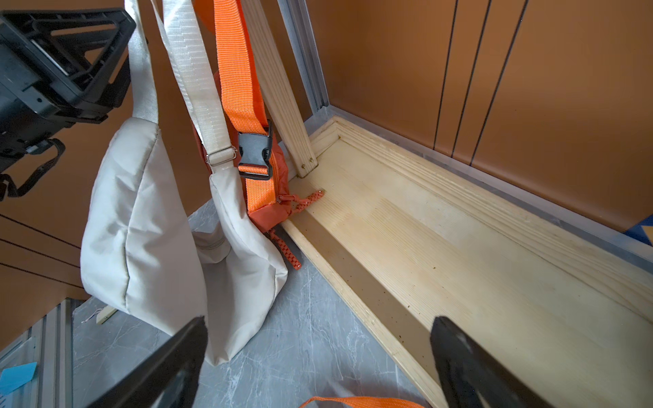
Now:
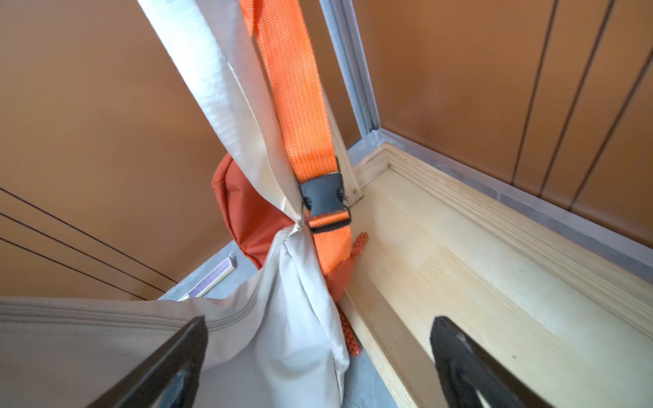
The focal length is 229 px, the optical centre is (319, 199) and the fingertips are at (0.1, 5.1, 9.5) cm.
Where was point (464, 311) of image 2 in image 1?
[401, 243]
